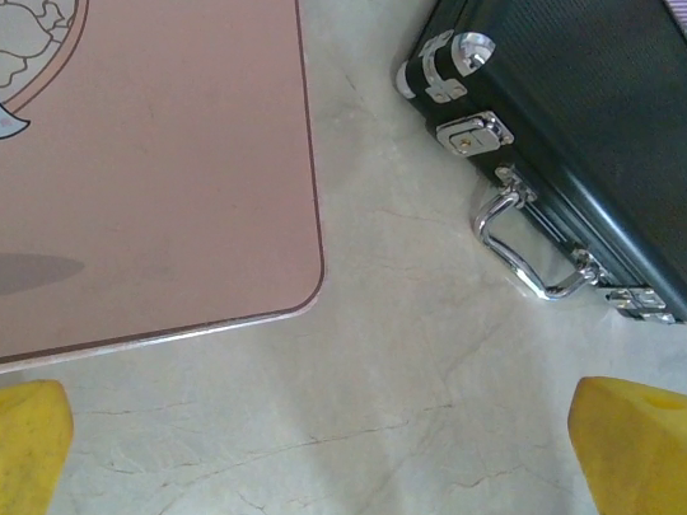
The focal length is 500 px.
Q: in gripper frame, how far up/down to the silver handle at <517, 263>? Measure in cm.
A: 10.3 down
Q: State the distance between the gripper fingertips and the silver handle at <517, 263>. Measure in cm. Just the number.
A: 27.9
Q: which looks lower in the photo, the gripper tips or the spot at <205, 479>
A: the spot at <205, 479>
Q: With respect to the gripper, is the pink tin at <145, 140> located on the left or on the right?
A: left
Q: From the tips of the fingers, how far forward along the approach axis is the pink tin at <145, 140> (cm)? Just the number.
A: 6.1
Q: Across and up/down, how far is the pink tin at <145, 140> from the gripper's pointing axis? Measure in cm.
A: 4.6 left, 3.2 up
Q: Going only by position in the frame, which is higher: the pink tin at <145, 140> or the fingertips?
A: the pink tin at <145, 140>
